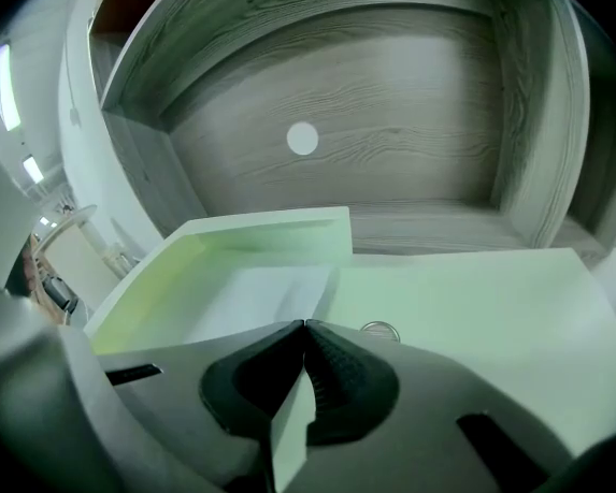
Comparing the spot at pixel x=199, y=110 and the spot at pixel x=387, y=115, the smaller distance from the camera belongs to the spot at pixel x=387, y=115.
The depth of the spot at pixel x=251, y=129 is 9 in.
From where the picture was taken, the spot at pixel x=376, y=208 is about 10 in away.
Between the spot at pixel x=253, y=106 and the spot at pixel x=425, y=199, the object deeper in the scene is the spot at pixel x=425, y=199.
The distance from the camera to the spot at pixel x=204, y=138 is 10 in.
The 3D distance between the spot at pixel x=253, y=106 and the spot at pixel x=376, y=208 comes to 10 in.
